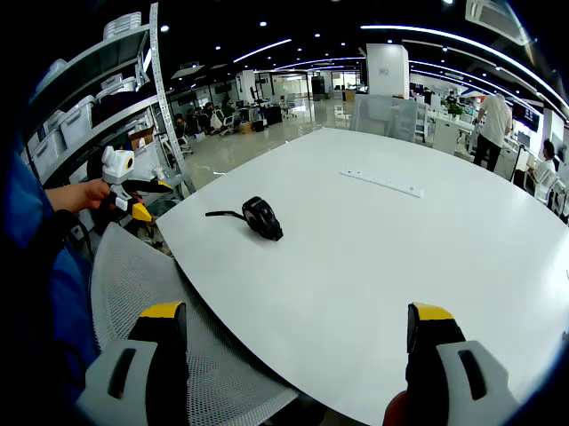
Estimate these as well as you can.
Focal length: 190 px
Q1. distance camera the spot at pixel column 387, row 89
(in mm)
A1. about 3801 mm

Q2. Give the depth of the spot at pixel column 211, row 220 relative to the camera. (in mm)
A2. about 528 mm

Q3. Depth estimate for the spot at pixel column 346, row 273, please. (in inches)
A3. about 13.4 in

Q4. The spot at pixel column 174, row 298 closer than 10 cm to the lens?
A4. no

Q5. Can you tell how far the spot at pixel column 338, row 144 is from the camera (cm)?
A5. about 90.1 cm

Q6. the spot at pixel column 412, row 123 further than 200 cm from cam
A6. no

